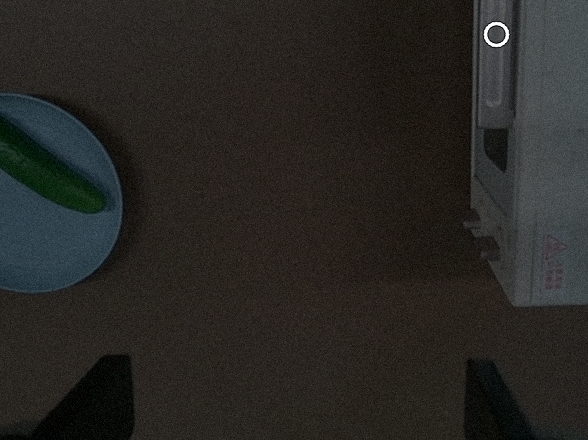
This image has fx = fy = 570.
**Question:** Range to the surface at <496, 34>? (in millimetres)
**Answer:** From the lens, the surface at <496, 34> is about 408 millimetres away.

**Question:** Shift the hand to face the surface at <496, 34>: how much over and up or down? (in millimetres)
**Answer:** The horizontal and vertical correction to target the surface at <496, 34> is 117 millimetres right and 114 millimetres up.

